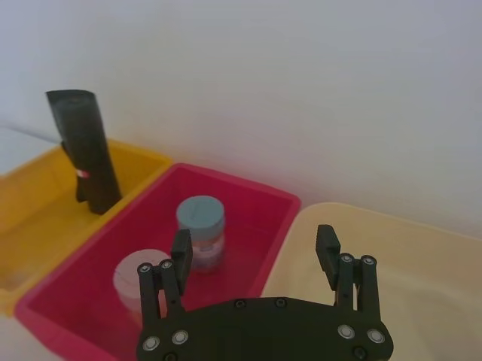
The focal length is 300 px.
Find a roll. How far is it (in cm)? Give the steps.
Location: (83, 150)
Opposite edges: (67, 155), (107, 143)
Apparent span = √((107 - 67)² + (155 - 143)²) = 42 px
Physical span ≈ 4.7 cm
Distance = focal length × physical span / apparent span = 300 × 4.7 / 42 = 33.6 cm
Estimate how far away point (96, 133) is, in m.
0.346
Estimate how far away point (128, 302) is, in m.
0.239
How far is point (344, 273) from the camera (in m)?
0.143
